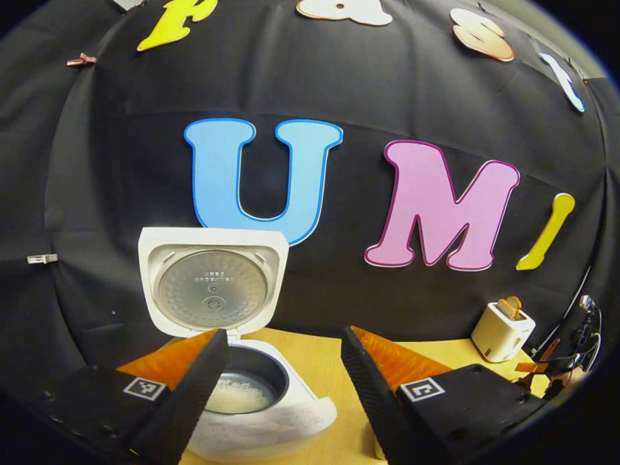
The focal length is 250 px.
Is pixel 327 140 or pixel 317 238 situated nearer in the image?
pixel 327 140

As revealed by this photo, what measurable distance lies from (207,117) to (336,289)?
1.755ft

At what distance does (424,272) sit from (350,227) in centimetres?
22.7

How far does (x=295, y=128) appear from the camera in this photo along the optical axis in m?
0.43

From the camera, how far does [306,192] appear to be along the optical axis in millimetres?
477

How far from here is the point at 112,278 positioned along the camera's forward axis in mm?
571

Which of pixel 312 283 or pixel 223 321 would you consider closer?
pixel 223 321

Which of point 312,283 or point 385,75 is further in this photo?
point 312,283

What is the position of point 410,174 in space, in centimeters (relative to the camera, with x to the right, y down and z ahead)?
(20.4, -12.9, 44.9)

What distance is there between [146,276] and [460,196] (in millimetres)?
615

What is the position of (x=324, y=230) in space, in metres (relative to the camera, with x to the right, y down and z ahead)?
(0.030, -0.003, 0.509)

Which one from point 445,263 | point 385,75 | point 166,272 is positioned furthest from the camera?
point 445,263

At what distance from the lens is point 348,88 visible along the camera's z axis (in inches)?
15.68

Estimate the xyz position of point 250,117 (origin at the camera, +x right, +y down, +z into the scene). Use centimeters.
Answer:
(-11.6, -26.0, 42.8)

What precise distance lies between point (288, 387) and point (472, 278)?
1.742ft

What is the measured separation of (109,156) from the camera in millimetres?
464

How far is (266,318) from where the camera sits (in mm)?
458

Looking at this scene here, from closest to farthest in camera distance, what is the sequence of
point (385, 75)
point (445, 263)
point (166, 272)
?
point (166, 272) → point (385, 75) → point (445, 263)

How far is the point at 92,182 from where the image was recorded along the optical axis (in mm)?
481

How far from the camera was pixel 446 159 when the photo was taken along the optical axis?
0.43 metres

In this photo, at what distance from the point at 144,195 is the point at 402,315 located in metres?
0.76

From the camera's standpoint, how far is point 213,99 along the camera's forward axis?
0.41 m

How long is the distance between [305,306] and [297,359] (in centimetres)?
17.2
